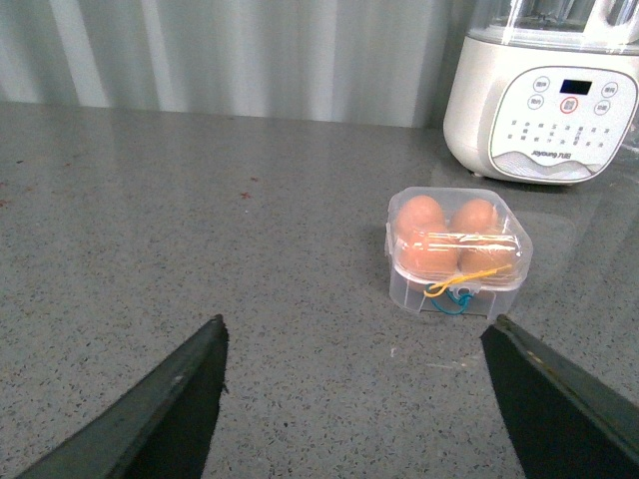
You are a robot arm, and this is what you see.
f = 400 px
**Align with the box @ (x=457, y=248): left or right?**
It's right for the box.

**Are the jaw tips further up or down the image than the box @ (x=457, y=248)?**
The jaw tips are further down in the image.

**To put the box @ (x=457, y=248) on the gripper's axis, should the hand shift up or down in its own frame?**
Move the gripper down.

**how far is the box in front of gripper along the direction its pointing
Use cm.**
16.6 centimeters along the approach axis.

